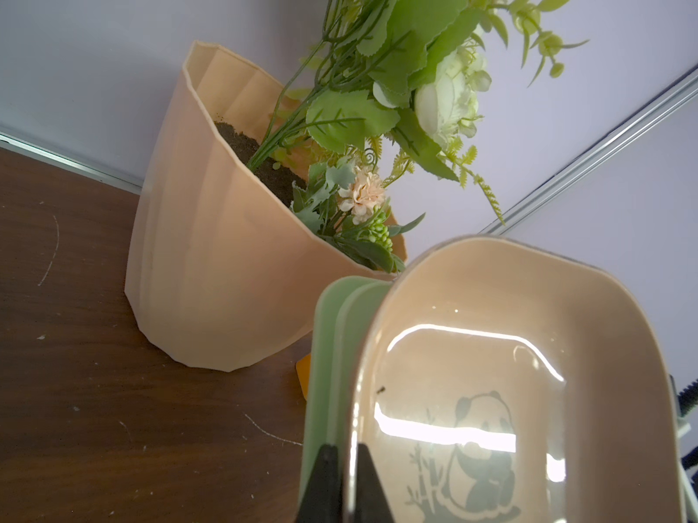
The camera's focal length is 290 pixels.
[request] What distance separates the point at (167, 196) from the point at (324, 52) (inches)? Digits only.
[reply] 6.5
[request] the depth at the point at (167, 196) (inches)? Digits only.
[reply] 6.4
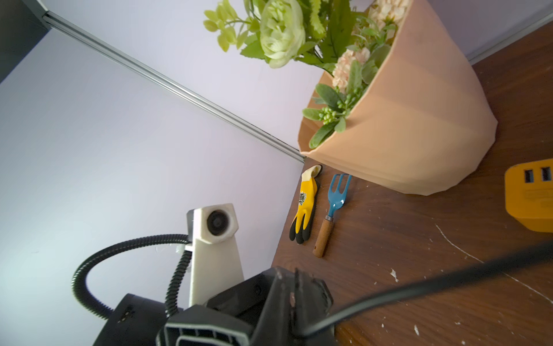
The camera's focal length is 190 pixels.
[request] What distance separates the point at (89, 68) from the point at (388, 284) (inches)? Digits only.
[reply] 38.9
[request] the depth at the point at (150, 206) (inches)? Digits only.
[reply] 24.9
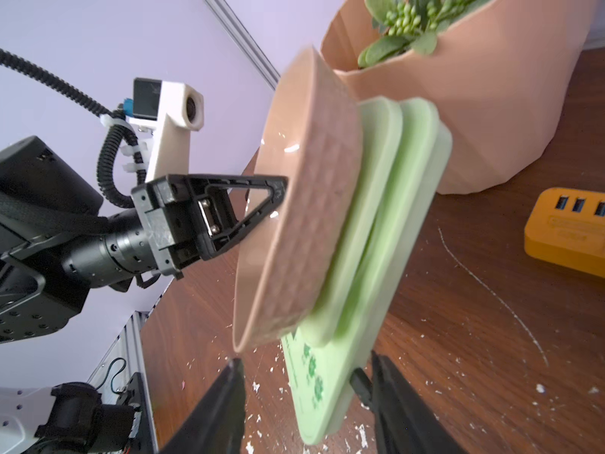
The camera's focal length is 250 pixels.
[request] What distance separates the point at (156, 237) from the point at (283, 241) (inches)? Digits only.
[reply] 5.4
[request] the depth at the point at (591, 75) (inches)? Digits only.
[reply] 10.4
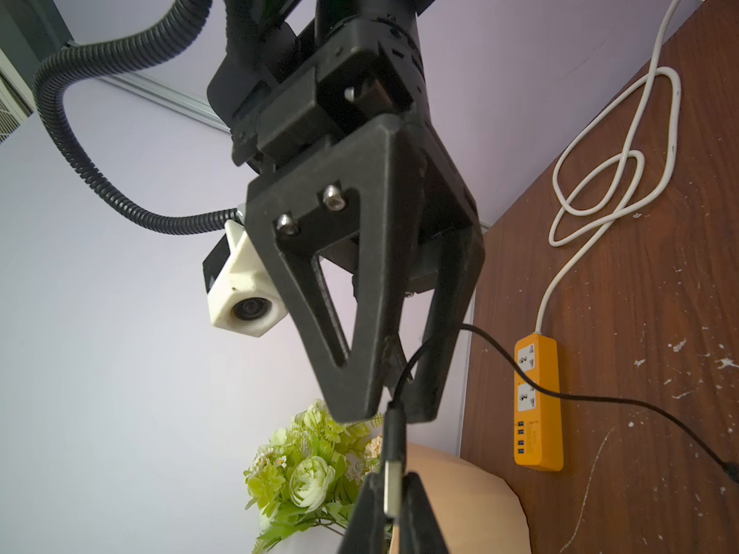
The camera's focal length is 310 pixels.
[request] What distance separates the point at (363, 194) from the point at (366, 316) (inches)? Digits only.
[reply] 1.2
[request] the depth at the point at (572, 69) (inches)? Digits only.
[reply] 18.1
